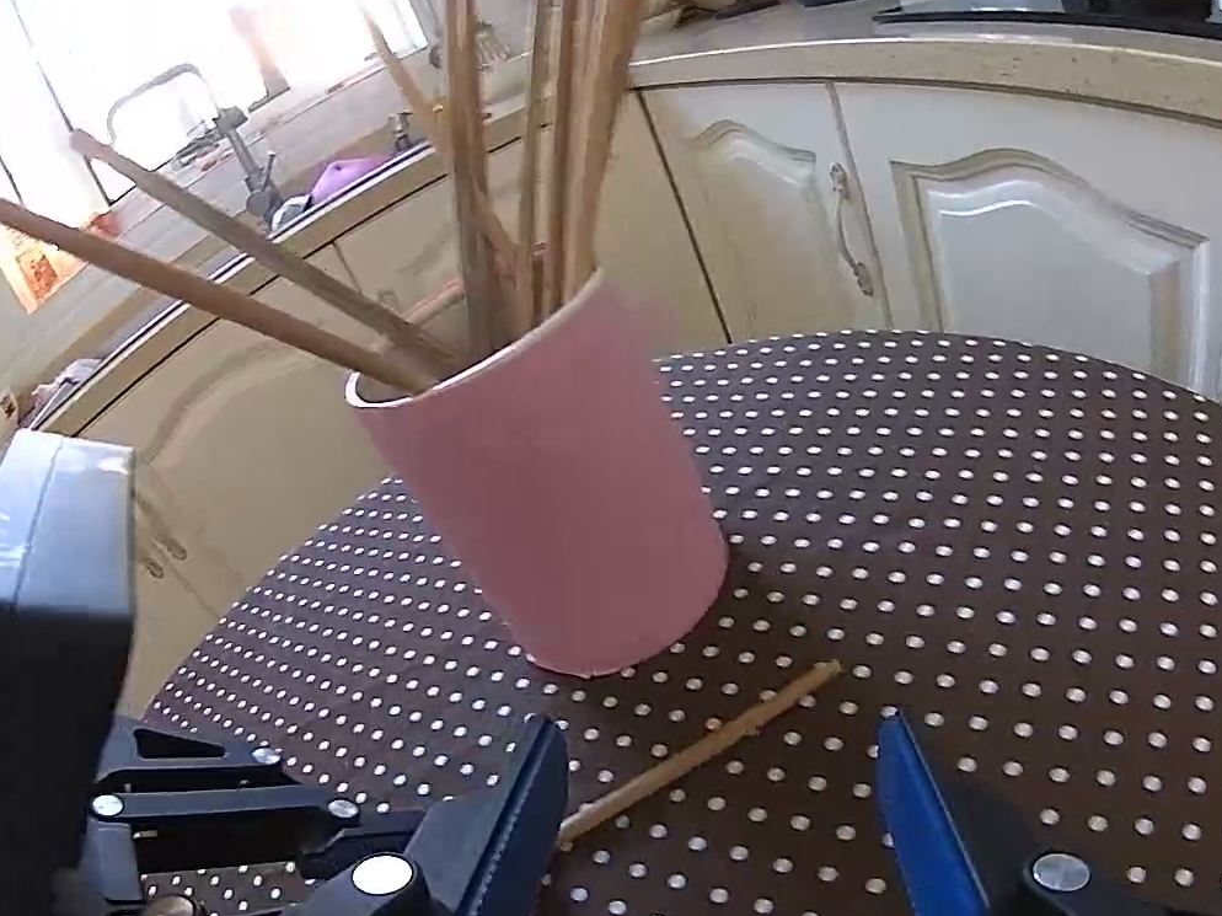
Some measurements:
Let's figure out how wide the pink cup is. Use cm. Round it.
~7 centimetres
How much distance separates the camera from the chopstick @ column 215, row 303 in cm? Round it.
~11 centimetres
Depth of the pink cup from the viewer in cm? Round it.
~18 centimetres
